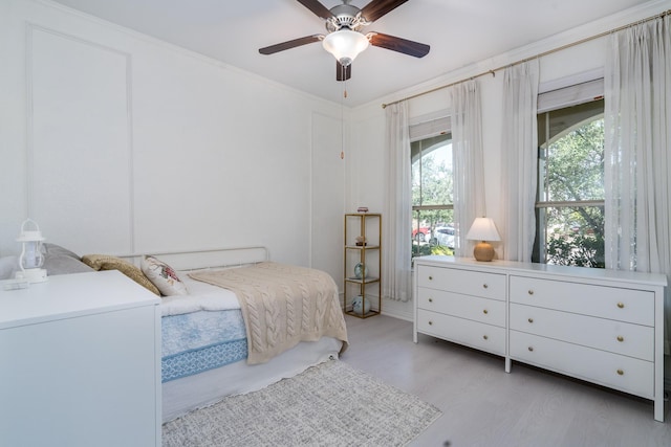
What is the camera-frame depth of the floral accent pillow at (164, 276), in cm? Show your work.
Edges: (145, 256), (180, 295)
Real span parallel to the image plane ≈ 34.1 cm
Span in pixels = sqrt((180 - 145)^2 + (295 - 256)^2) = 52 px
Focal length ≈ 330 px
Depth = focal length * real span / span in pixels = 330 * 34.1 / 52 = 216.4 cm
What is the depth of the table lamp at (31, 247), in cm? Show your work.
Edges: (32, 220), (31, 282)
Real span parallel to the image plane ≈ 25.5 cm
Span in pixels = sqrt((32 - 31)^2 + (282 - 220)^2) = 62 px
Depth = focal length * real span / span in pixels = 330 * 25.5 / 62 = 135.7 cm
